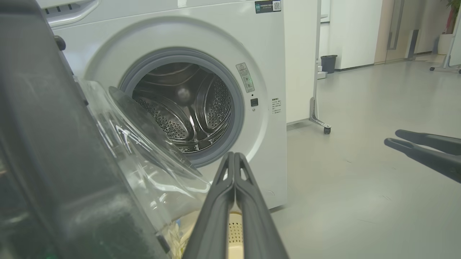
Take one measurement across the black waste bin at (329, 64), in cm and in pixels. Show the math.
Real span ≈ 29.1 cm
Endpoints: (329, 55), (329, 73)
Span in pixels = 73 - 55 = 18 px
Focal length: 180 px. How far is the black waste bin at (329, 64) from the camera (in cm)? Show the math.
Depth = focal length × real span / span in pixels = 180 × 29.1 / 18 = 291.0 cm
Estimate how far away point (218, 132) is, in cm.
55.0
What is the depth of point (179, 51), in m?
0.404
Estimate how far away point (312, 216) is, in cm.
68.6
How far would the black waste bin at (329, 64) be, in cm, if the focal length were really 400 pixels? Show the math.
Depth = focal length × real span / span in pixels = 400 × 29.1 / 18 = 646.7 cm
